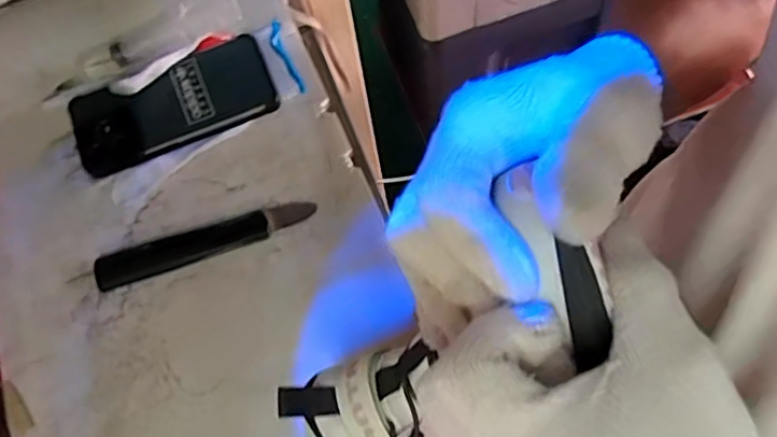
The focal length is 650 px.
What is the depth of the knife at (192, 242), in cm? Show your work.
Opposite edges: (95, 277), (317, 206)
Actual span across the line of sight ~ 17.8 cm
Span in pixels = sqrt((317 - 95)**2 + (277 - 206)**2) = 233 px
Distance = focal length * actual span / span in pixels = 650 * 17.8 / 233 = 49.7 cm
